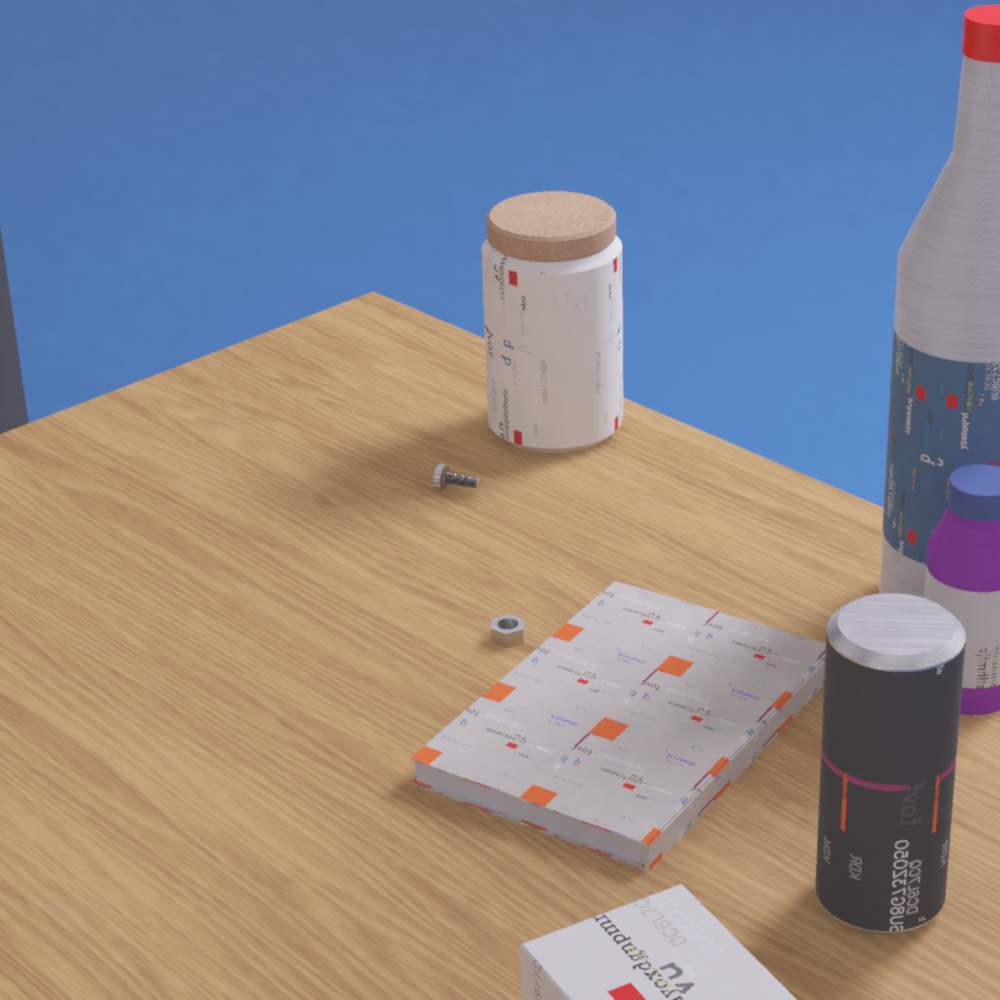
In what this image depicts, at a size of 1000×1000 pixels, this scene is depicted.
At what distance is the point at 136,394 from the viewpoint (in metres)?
1.39

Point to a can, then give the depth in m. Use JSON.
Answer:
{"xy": [888, 761], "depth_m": 0.885}

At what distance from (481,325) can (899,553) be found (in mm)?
2087

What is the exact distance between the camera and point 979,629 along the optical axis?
41.04 inches

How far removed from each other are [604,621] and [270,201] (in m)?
2.59

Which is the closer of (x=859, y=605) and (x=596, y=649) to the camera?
(x=859, y=605)

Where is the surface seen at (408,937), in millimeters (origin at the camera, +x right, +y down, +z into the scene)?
(-37, 179, 938)

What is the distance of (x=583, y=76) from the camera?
411.2 centimetres

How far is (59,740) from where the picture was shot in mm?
1070

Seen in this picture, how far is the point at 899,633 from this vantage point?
87.9cm

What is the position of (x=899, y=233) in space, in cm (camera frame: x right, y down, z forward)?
(59.5, -39.7, 342.2)

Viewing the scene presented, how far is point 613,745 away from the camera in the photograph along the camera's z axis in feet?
3.37

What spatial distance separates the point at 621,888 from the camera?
37.84 inches

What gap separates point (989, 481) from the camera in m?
1.03

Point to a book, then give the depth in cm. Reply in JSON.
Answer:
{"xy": [625, 723], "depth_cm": 104.3}

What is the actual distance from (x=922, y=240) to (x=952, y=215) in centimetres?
2.0

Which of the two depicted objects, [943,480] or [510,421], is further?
[510,421]

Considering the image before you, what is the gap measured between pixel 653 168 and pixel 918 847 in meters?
2.87

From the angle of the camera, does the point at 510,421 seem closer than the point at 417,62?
Yes
